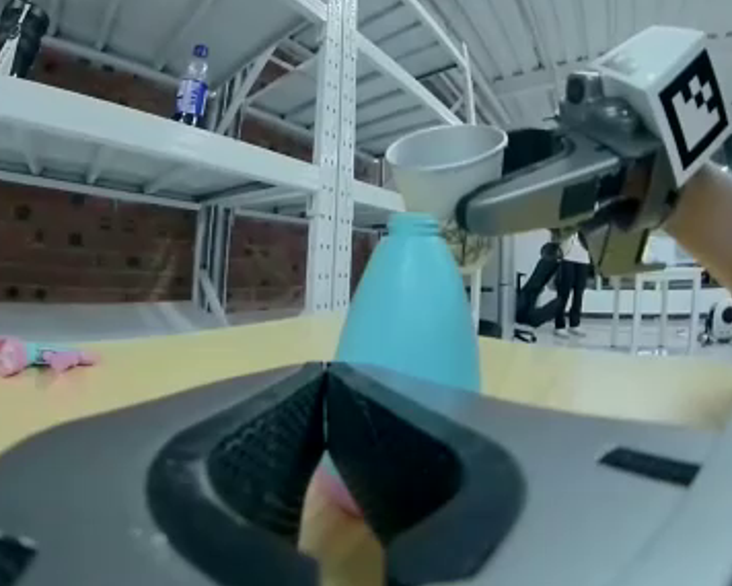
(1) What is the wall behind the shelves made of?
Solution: The wall behind the shelves looks like brick.
(2) What is the direct line distance between the cup at pixel (443, 169) and the spot at pixel (564, 163), in meters? Answer in JSON.
Solution: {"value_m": 0.073}
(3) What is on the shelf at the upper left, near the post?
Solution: It is a clear plastic bottle with a blue label and a blue cap.
(4) What's the range from the camera to the spot at pixel (564, 163), in meters? Answer in JSON.
Solution: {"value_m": 0.154}
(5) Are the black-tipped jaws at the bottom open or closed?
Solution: The jaws are closed, with their tips touching.
(6) Where along the depth axis is the cup at pixel (443, 169), counting from the camera, in meters? Answer in JSON.
Solution: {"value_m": 0.155}
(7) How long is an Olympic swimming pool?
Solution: 50 metres
(8) Give me the range from the camera to the container at pixel (408, 301). Give it in meters. Answer in JSON.
Solution: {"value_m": 0.136}
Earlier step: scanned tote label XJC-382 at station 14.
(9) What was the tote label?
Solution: XJC-382
